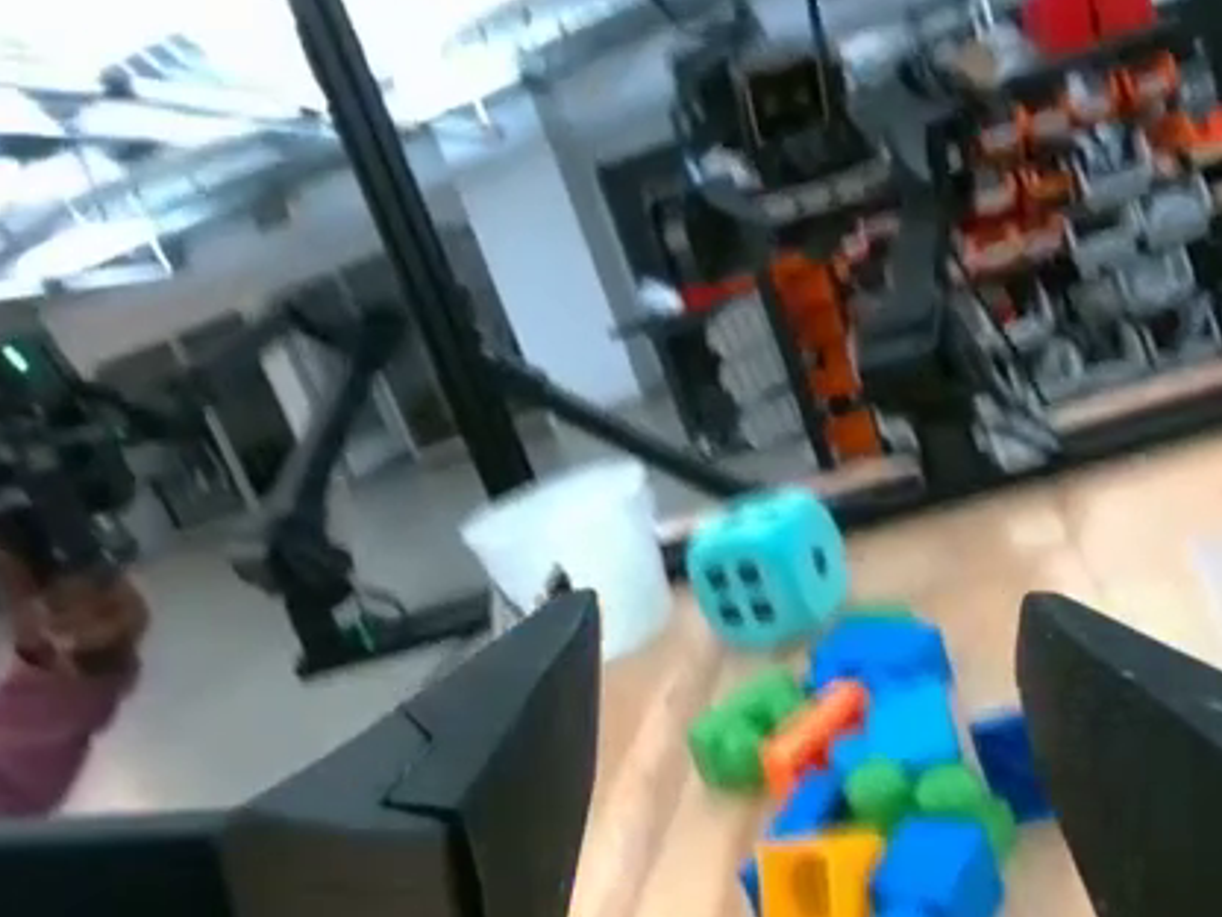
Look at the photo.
The cyan die: how wide? 10 cm
